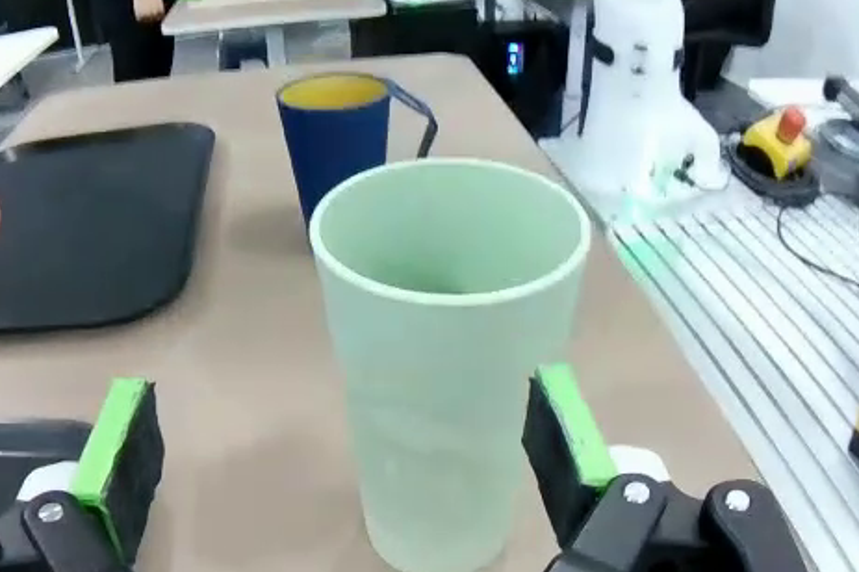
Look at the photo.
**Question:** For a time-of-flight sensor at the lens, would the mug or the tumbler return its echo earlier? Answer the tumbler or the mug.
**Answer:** the tumbler

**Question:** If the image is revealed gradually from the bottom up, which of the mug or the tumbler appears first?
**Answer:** the tumbler

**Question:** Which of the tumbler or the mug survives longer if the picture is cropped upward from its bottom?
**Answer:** the mug

